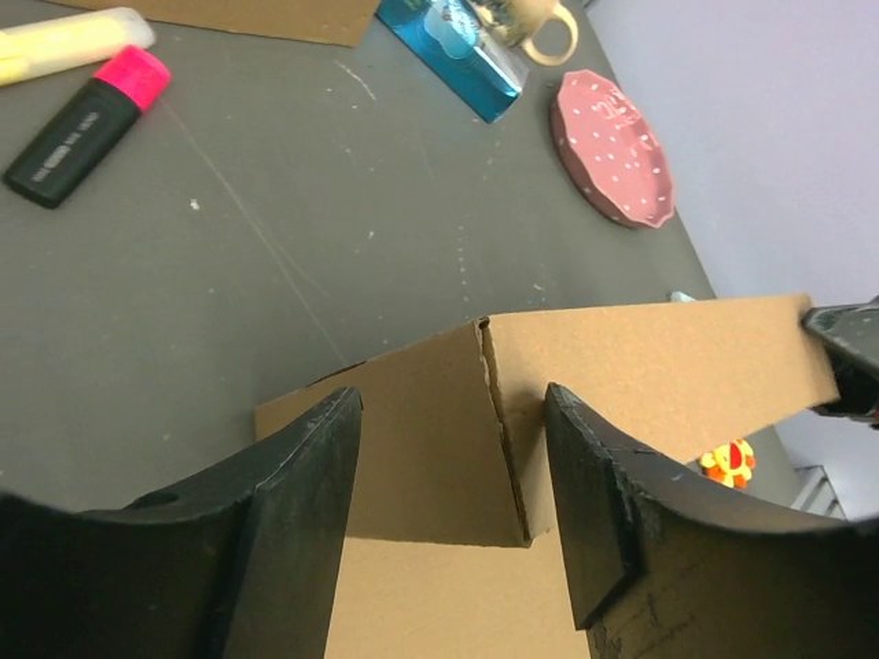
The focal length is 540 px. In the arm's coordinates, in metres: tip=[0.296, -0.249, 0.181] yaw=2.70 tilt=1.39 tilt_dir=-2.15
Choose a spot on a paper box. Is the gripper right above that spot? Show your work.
Paper box: at (444, 577)
Where the gripper would land: (449, 399)
Error right in the image ≈ 0.116 m
Error up in the image ≈ -0.038 m
Image right, in the arm's axes = (cos(yaw), sin(yaw)) = (cos(2.70), sin(2.70)) = (-0.904, 0.427)
Image up, in the arm's axes = (-sin(yaw), cos(yaw)) = (-0.427, -0.904)
Move = error right · image right + error up · image up = 0.116 · (-0.904, 0.427) + (-0.038) · (-0.427, -0.904) = (-0.089, 0.084) m
Target = tip + move = (0.296, -0.249) + (-0.089, 0.084) = (0.207, -0.165) m
Length of the move = √((-0.089)² + 0.084²) = 0.122 m
Lined up (within 0.02 m)? 0.122 ≥ 0.02, so no
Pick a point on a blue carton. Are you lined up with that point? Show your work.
Blue carton: at (444, 33)
Where the gripper would land: (449, 399)
Error right in the image ≈ 0.080 m
Error up in the image ≈ 0.376 m
Image right, in the arm's axes = (cos(yaw), sin(yaw)) = (cos(2.70), sin(2.70)) = (-0.904, 0.427)
Image up, in the arm's axes = (-sin(yaw), cos(yaw)) = (-0.427, -0.904)
Move = error right · image right + error up · image up = 0.080 · (-0.904, 0.427) + 0.376 · (-0.427, -0.904) = (-0.233, -0.306) m
Target = tip + move = (0.296, -0.249) + (-0.233, -0.306) = (0.063, -0.555) m
Length of the move = √((-0.233)² + (-0.306)²) = 0.385 m
Lined up (within 0.02 m)? 0.385 ≥ 0.02, so no
